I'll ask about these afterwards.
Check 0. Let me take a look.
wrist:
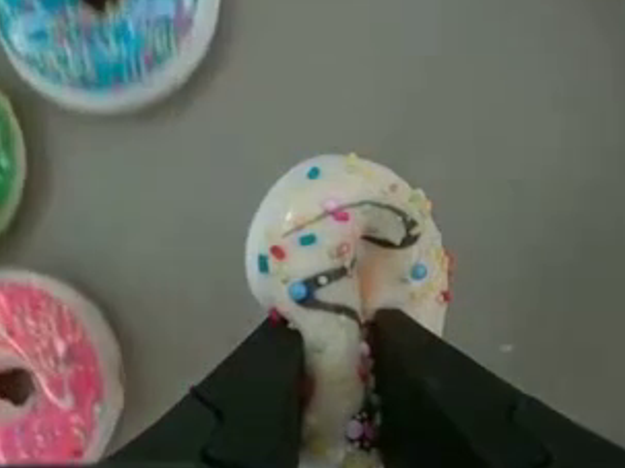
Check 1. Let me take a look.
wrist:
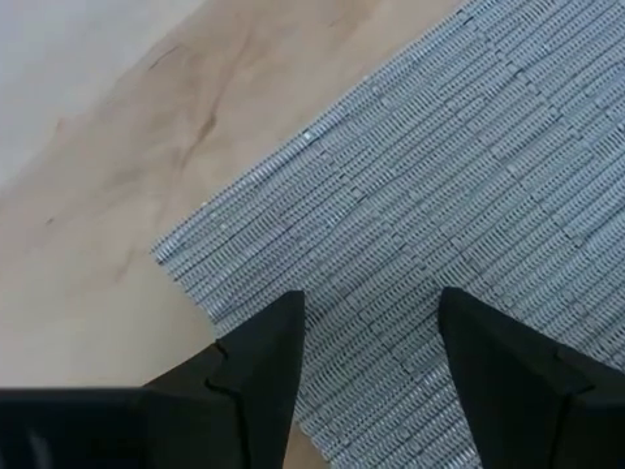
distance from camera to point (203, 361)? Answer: about 6.9 cm
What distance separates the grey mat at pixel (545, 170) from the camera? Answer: about 8.8 cm
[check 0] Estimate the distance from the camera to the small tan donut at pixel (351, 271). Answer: about 10.5 cm
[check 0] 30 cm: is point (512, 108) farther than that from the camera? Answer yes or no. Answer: no
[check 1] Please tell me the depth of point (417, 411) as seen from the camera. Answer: about 9.2 cm
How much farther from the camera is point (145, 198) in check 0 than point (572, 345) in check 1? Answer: 5.6 cm
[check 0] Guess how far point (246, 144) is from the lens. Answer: about 14.4 cm
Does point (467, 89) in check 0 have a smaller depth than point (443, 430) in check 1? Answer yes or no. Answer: no
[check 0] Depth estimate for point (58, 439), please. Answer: about 13.3 cm
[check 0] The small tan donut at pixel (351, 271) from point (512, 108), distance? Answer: about 6.1 cm
